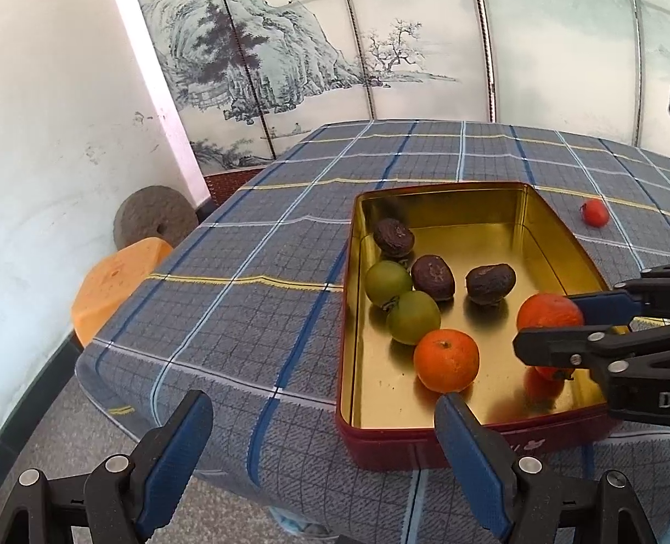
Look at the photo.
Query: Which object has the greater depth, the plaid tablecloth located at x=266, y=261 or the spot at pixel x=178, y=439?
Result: It would be the plaid tablecloth located at x=266, y=261.
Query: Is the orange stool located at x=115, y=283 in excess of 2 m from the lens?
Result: No
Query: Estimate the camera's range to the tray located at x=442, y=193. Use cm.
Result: It's 30.8 cm away.
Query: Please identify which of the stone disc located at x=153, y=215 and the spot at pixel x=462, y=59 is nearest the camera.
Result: The spot at pixel x=462, y=59 sits closer.
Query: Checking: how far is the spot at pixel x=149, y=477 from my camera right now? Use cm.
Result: I'd say 5.9 cm.
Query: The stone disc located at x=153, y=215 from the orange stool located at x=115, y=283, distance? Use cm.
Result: My estimate is 84.1 cm.
